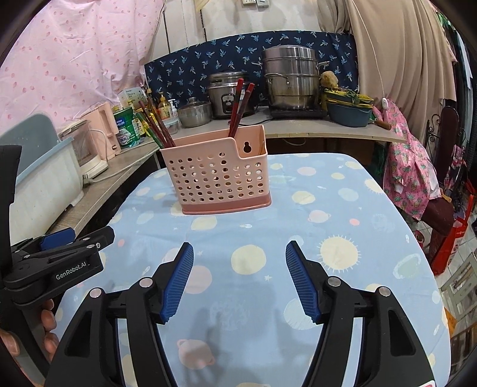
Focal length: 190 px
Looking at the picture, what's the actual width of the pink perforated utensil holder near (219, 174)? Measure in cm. 17.7 cm
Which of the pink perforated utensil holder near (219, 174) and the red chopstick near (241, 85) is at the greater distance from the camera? the pink perforated utensil holder
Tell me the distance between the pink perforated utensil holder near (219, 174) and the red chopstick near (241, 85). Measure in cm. 15.2 cm
